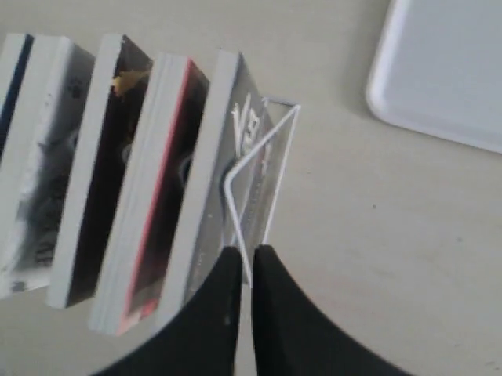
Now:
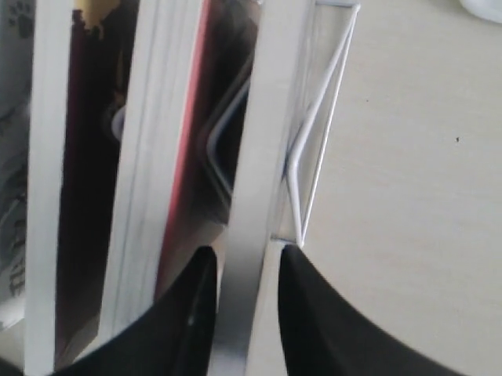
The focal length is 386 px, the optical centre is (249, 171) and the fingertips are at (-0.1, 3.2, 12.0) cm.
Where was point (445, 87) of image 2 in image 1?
[362, 167]
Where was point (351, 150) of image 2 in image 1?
[295, 209]
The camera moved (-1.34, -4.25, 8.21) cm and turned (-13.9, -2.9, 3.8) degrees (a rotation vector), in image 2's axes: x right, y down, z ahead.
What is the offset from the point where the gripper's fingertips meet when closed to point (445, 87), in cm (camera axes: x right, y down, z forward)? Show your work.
Same point in image 1: (362, 167)
Lens distortion: small
Corrected for the turn = (362, 167) rotated by (13.9, 2.9, -3.8) degrees = (384, 62)
Shift in x = 384 − 445 = -61 px
Pixels from centre = 384 − 249 = 135 px
Depth = (focal length × move right − pixels from centre × move ahead) / shift = (386 × (-1.34) − 135 × 8.21) / (-61) = (-517.24 − 1108.35) / (-61) = -1625.59 / (-61) = 26.6 cm
Right of the camera ≈ 13.3 cm
Down from the camera ≈ -5.8 cm
Offset = (right, down, depth) − fingertips = (13.3, -5.8, 26.6) − (-0.1, 3.2, 12.0) = (13.4, -9.0, 14.6) cm
Between the fingers? no
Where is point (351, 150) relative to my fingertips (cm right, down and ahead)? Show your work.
Same point in image 1: (295, 209)
Lens distortion: small
Corrected for the turn = (295, 209) rotated by (13.9, 2.9, -3.8) degrees = (315, 111)
Shift in y = 111 − 150 = -39 px
Pixels from centre = 111 − 171 = -60 px
Depth = (focal length × move down − pixels from centre × move ahead) / shift = (386 × (-4.25) − (-60) × 8.21) / (-39) = (-1640.5 − (-492.6)) / (-39) = -1147.9 / (-39) = 29.4 cm
Right of the camera = (x − centre x) × depth / focal length = (351 − 249) × 29.4 / 386 = 7.8 cm
Down from the camera = (y − centre y) × depth / focal length = (150 − 171) × 29.4 / 386 = -1.6 cm
Offset = (right, down, depth) − fingertips = (7.8, -1.6, 29.4) − (-0.1, 3.2, 12.0) = (7.9, -4.8, 17.4) cm
Between the fingers? no
